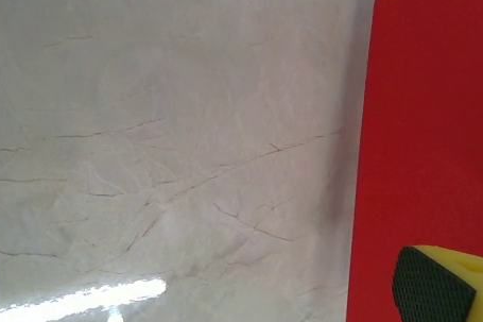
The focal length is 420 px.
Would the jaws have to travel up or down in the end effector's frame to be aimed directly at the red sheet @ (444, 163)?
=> down
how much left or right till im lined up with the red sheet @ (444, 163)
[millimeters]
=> right 119
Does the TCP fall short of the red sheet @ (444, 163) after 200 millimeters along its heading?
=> nope
